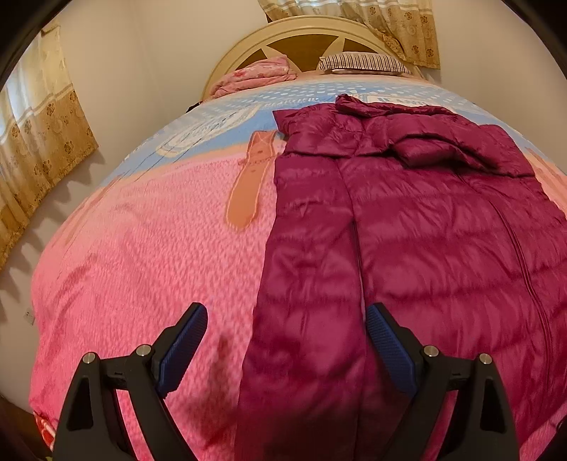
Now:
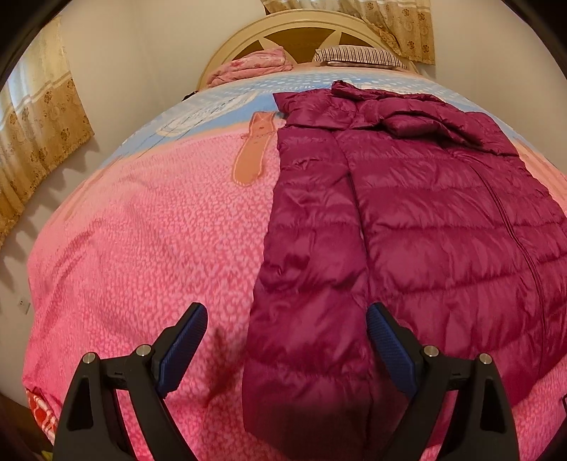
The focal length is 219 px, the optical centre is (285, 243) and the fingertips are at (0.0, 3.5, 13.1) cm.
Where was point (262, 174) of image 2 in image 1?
[256, 216]
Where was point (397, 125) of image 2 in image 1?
[409, 153]
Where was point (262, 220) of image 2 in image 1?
[254, 278]
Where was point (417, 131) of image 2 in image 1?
[431, 159]
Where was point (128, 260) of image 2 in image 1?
[122, 308]
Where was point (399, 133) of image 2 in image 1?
[411, 162]
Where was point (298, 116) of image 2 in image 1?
[298, 142]
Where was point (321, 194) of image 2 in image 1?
[319, 254]
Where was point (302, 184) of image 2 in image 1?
[298, 240]
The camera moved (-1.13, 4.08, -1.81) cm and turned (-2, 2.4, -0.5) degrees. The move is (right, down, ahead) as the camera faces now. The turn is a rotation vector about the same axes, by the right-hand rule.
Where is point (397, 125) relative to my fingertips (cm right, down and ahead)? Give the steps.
Same point in image 1: (409, 153)
Lens distortion: too large to triangulate
Depth ≈ 20.8 cm
Right of the camera ≈ 13.4 cm
Down from the camera ≈ -14.1 cm
Offset = (right, down, depth) - fingertips = (13.4, -14.1, 20.8) - (0.0, 3.5, 13.1) = (13.4, -17.6, 7.7) cm
If I closed now, would that point be between the fingertips? no
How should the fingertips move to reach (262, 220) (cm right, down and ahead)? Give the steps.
Same point in image 1: (254, 278)
Lens distortion: small
Without the rotation = (254, 278) rotated by (2, -2.4, 0.5) degrees = (244, 270)
Parallax in y = 270 - 220 = 50 px
Pixels from centre = 270 - 243 = 27 px
Depth = (focal length * move down - pixels from centre * move ahead) / parallax = (219 * 4.08 - 27 * (-1.81)) / 50 = (893.52 - (-48.87)) / 50 = 942.39 / 50 = 18.8 cm
Right of the camera = (x - centre x) * depth / focal length = (262 - 285) * 18.8 / 219 = -2.0 cm
Down from the camera = (y - centre y) * depth / focal length = (220 - 243) * 18.8 / 219 = -2.0 cm
Offset = (right, down, depth) - fingertips = (-2.0, -2.0, 18.8) - (0.0, 3.5, 13.1) = (-2.0, -5.5, 5.7) cm
If I closed now, would that point be between the fingertips? no
